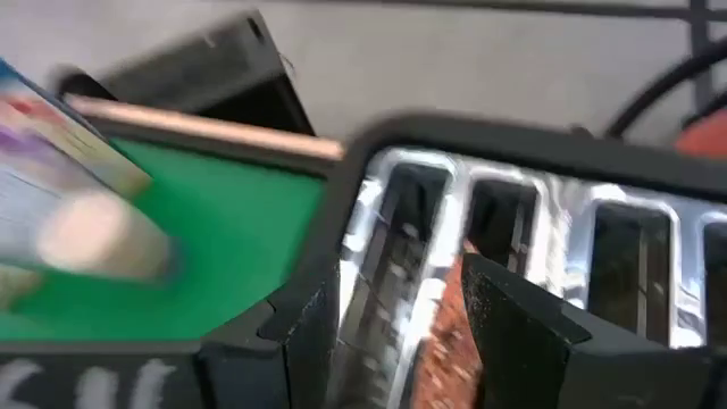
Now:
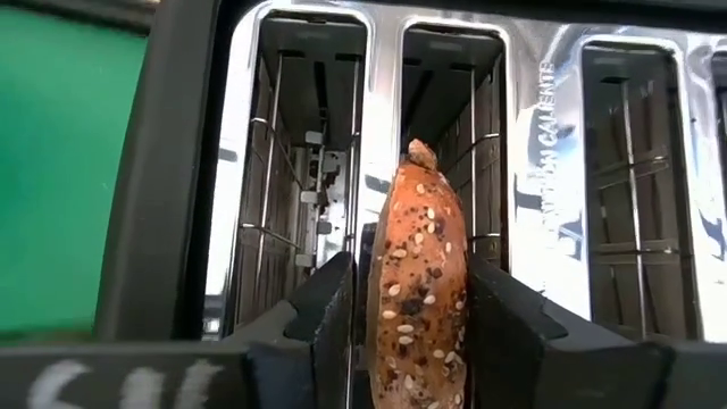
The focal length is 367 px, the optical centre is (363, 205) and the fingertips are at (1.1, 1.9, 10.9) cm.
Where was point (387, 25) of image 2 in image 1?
[465, 174]
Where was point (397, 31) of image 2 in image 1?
[470, 178]
